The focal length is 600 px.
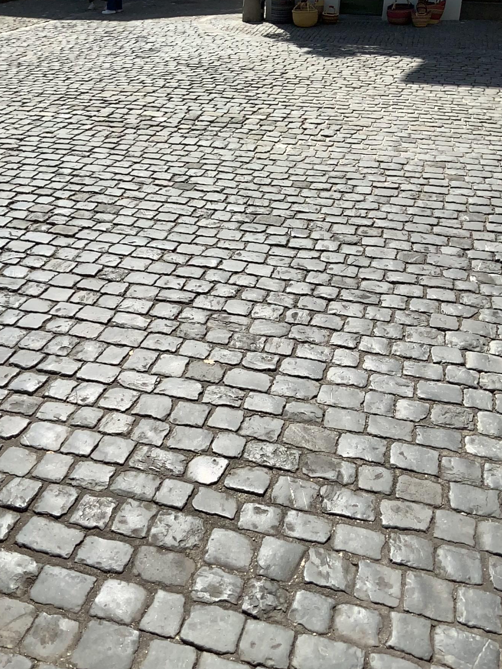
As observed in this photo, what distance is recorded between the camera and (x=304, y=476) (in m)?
2.02

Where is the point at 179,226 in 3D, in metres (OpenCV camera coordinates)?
(-0.42, -0.64, 3.59)

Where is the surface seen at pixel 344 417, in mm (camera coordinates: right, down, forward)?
(348, 308, 2251)

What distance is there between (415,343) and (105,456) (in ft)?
4.53

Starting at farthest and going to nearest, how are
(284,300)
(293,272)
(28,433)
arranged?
(293,272)
(284,300)
(28,433)

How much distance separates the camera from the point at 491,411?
2.27m

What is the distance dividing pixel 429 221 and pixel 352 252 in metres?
0.66

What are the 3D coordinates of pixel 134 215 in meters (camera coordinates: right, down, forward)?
(-0.72, -0.74, 3.73)

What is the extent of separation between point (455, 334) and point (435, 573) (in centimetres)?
123

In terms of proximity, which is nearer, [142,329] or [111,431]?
[111,431]

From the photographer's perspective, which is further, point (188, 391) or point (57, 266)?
point (57, 266)

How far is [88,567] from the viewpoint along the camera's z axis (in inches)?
68.2

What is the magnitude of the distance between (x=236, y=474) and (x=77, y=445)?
0.57 metres

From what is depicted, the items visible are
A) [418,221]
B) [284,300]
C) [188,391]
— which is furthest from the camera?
[418,221]

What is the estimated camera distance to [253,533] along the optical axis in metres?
1.84

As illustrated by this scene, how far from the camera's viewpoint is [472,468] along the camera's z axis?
2.04 meters

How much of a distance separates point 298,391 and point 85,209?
2.16 meters

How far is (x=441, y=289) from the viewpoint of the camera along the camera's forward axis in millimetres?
2995

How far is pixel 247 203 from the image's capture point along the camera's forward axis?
12.5 feet

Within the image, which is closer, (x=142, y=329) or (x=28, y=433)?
(x=28, y=433)

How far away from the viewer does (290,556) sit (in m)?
1.77

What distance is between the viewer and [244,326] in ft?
8.98

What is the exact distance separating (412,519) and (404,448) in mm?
303
